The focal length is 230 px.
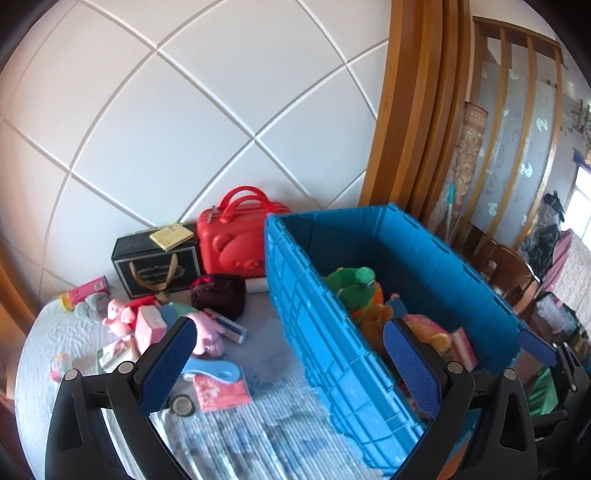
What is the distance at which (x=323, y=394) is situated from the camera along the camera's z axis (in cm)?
36.2

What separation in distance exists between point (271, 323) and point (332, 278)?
280mm

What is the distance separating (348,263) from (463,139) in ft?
3.297

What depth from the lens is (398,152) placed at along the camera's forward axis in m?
0.750

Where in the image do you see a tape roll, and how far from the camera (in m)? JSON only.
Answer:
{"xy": [183, 404], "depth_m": 0.399}

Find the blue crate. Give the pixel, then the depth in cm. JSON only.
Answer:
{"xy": [307, 295], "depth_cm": 36.3}

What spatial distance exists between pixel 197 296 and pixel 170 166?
0.397 meters

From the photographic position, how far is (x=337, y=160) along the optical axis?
0.806 metres

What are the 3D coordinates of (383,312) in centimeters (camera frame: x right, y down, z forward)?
(18.0, 11.7, 41.0)

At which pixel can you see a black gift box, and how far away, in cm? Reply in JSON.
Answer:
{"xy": [155, 265], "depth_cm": 58.6}

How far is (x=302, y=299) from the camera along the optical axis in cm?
38.4

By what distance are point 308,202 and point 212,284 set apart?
1.548 feet

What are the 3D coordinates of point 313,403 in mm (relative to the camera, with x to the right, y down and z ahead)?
(52, 362, 458)

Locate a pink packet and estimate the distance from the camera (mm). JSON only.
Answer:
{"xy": [222, 391], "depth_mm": 413}

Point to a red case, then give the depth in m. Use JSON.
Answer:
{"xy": [233, 239], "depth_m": 0.620}

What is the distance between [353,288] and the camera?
420mm

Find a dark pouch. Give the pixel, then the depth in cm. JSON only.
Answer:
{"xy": [220, 295], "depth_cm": 60.1}

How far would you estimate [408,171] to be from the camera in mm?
779

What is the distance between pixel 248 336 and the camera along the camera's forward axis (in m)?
0.594

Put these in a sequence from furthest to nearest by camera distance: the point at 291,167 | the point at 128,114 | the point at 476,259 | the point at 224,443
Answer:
the point at 476,259 > the point at 291,167 > the point at 128,114 > the point at 224,443

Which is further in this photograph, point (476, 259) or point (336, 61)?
point (476, 259)

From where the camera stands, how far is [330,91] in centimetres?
62.0
